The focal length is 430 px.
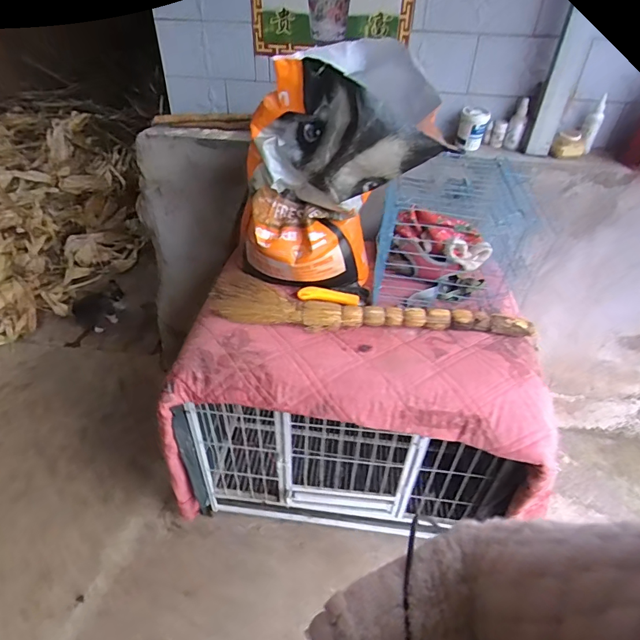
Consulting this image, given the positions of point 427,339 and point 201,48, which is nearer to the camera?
point 427,339

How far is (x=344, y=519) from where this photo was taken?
49.69 inches

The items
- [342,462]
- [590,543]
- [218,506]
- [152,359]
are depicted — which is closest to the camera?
[590,543]

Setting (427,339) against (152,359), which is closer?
(427,339)

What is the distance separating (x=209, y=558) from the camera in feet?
4.251

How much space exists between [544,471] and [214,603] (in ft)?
3.192

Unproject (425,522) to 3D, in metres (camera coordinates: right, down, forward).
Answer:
(0.303, 0.582, 1.232)

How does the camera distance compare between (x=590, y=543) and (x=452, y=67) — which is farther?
(x=452, y=67)

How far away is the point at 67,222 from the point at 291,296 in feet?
5.777

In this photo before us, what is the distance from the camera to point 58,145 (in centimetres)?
235.2

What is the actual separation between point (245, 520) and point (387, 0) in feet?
4.925

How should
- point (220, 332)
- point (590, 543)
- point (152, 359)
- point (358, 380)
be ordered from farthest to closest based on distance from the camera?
1. point (152, 359)
2. point (220, 332)
3. point (358, 380)
4. point (590, 543)

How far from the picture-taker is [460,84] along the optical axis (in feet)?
3.662

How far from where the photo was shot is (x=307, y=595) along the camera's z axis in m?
1.207

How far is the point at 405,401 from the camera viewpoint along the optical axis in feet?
2.740

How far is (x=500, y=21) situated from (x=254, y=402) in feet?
3.461

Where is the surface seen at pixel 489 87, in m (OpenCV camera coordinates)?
(0.435, -0.596, 1.098)

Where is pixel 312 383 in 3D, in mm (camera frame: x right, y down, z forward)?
(-15, 124, 842)

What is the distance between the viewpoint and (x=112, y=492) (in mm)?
1436

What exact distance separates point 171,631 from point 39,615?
0.363 meters

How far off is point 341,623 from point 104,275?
2145mm

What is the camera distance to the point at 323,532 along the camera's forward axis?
131.2 cm

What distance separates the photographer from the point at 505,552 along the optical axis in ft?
0.969
